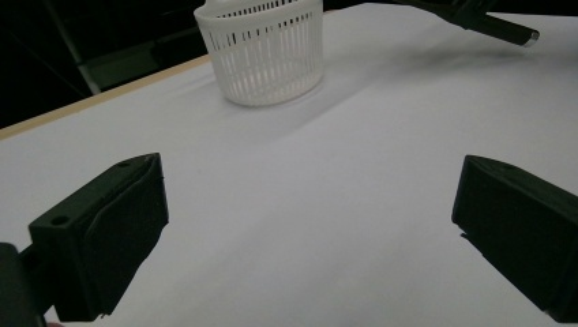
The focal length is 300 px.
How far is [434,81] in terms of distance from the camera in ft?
1.097

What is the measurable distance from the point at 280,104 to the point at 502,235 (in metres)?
0.274

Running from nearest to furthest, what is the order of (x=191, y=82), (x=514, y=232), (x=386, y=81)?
(x=514, y=232)
(x=386, y=81)
(x=191, y=82)

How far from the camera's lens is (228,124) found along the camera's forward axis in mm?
304

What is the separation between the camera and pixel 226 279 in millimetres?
168

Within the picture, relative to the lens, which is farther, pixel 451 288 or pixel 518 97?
pixel 518 97

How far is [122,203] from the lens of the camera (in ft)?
0.230

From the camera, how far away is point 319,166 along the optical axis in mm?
238

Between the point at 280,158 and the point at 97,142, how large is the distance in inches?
7.82

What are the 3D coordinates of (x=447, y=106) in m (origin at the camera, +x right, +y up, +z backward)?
(0.156, 0.056, -0.289)

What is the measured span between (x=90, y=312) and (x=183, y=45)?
1.533m

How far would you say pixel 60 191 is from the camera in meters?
0.247

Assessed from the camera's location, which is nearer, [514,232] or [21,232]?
[514,232]

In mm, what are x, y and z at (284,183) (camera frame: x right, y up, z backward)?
(-4, -15, -227)

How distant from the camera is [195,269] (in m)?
0.175

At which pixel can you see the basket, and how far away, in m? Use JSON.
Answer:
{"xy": [262, 51], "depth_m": 0.292}

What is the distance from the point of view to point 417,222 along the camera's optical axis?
185mm

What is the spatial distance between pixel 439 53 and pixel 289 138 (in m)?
0.266
